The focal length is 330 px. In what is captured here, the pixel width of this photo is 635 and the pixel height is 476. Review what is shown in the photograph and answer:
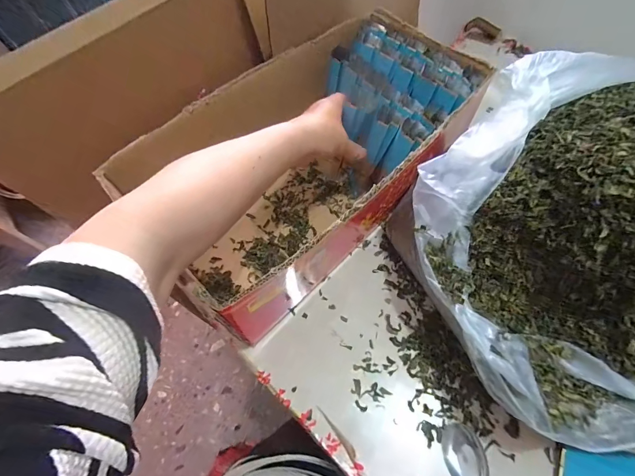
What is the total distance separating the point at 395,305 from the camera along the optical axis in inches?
16.09

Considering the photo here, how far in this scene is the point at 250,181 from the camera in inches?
11.17

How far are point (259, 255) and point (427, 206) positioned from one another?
0.698ft

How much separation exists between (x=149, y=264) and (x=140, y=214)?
33 mm

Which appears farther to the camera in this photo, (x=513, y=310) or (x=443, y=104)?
(x=443, y=104)

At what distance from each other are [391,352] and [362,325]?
1.77 inches

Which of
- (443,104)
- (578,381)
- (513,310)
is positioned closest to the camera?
(578,381)

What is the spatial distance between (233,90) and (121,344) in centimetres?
34.4

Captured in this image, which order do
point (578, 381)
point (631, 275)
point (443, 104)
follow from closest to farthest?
point (631, 275) < point (578, 381) < point (443, 104)

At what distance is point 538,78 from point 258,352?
40.6cm

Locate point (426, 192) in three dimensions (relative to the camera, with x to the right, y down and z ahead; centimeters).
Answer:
(11.4, -4.8, 33.5)

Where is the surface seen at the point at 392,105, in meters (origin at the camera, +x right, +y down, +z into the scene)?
(0.096, -0.169, 0.408)

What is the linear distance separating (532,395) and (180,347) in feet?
3.260

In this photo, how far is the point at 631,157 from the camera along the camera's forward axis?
0.796ft

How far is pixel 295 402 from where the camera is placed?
362 millimetres

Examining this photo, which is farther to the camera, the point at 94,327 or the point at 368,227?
the point at 368,227

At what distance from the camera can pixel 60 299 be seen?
16.8 cm

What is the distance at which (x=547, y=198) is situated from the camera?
27.9 cm

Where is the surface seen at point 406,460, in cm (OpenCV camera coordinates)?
(9.1, 22.5, 32.9)

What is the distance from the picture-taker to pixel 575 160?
10.25 inches

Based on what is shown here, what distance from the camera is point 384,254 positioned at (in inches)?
17.58

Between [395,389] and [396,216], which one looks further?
[396,216]

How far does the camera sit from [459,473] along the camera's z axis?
0.310m
